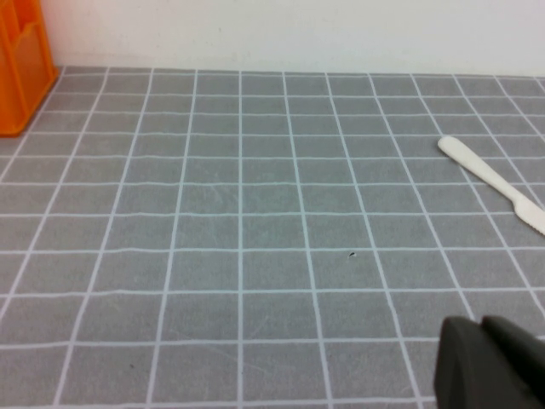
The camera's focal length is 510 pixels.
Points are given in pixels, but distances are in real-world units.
The point at [36, 384] lies at a distance from the point at [77, 227] of about 13.3 cm.
From where the picture was taken, the point at [36, 384] is about 29.2 cm away.
Going straight from the point at [512, 57] to the point at [327, 188] covers 33.7 cm.
The point at [158, 161] appears at a camera distance of 46.2 cm.
The distance from the camera to the point at [205, 274] is 36.3 cm.
